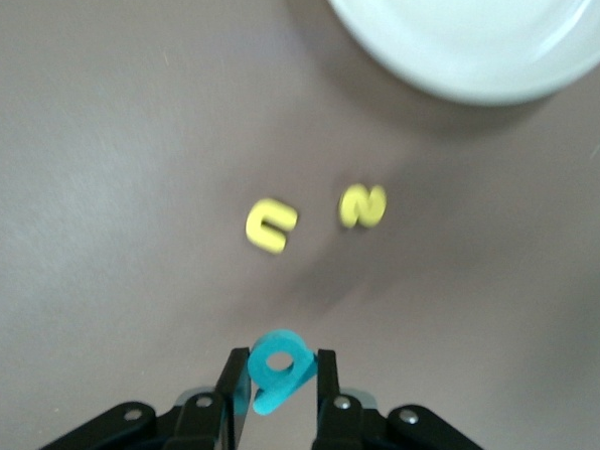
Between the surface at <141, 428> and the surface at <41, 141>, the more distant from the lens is the surface at <41, 141>.
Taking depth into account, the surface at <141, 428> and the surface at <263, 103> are 15.7 centimeters apart.
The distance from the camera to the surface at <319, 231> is 21.9 centimeters.
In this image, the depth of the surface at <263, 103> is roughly 20.5 centimeters.
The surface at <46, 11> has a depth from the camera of 18.7 centimeters.
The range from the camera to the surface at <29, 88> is 19.1 centimeters.
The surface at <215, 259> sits 21.4 centimeters from the camera.
